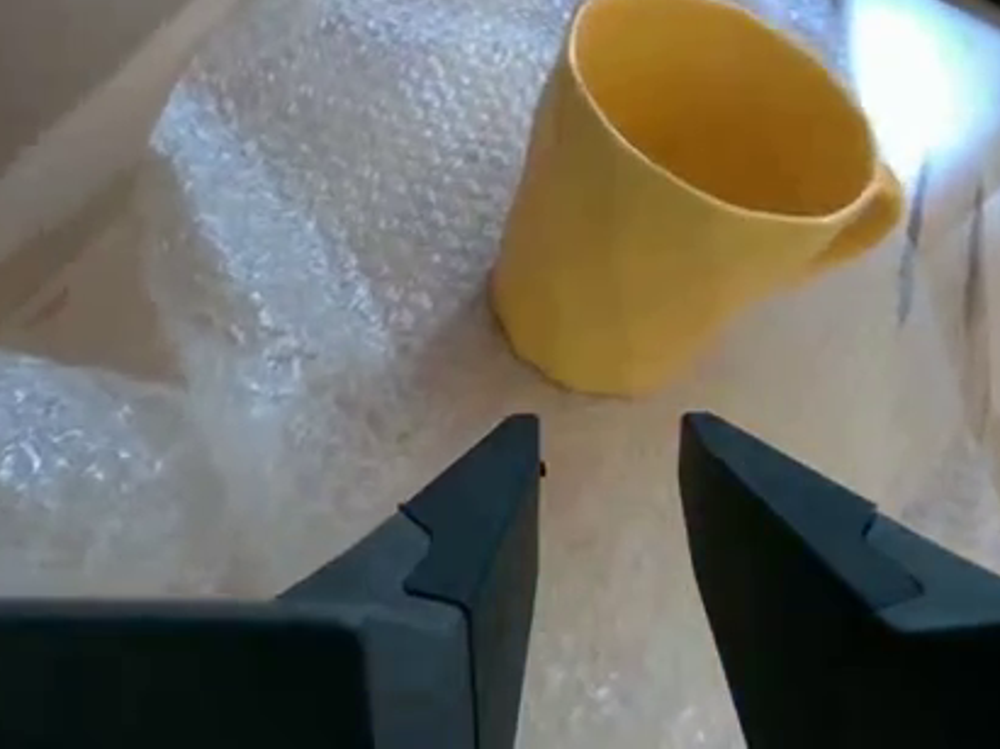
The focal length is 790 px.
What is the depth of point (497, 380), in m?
0.249
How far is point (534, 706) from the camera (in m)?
0.195
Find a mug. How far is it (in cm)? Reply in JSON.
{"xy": [648, 193], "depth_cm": 18.3}
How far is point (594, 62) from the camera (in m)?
0.219
